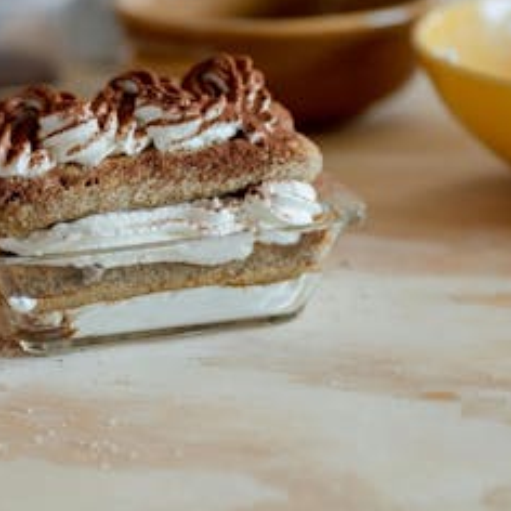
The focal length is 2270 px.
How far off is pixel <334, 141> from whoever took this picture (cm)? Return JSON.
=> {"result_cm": 90.1}
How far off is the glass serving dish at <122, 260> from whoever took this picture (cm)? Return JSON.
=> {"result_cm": 66.9}
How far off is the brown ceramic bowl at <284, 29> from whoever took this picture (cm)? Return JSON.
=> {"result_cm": 87.1}
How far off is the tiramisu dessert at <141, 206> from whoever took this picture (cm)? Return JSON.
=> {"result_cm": 67.6}
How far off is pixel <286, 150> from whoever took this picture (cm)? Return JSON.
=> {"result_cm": 68.7}
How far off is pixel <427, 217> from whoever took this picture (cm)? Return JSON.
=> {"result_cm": 79.8}
